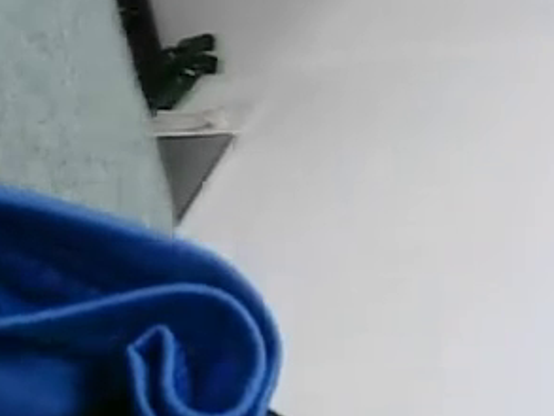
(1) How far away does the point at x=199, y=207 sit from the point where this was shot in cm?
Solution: 127.7 cm
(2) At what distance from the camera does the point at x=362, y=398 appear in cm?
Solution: 82.4 cm
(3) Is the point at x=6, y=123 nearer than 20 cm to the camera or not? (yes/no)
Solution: no
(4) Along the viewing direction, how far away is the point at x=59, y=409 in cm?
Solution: 12.7 cm
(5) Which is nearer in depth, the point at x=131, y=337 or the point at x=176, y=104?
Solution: the point at x=131, y=337
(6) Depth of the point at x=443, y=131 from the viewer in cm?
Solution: 127.8 cm
